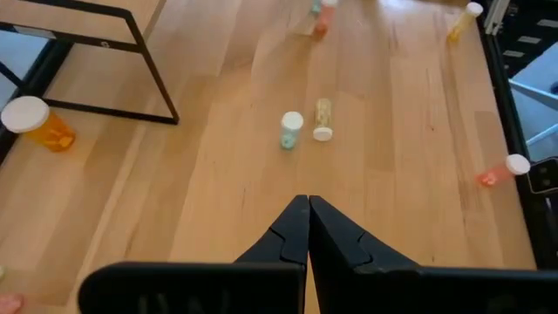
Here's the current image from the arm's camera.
Would shoving the orange bottle at pixel 30,119 rightward bring it closer to the middle of the picture?
Answer: Yes.
Suppose the picture is shown in a mirror. Does the orange bottle at pixel 30,119 then appear on the right?
Answer: Yes.
In the camera image, with column numbers increasing rightward, does the pink-red bottle at pixel 514,167 have a larger or smaller column number than the gripper?
Answer: Larger.
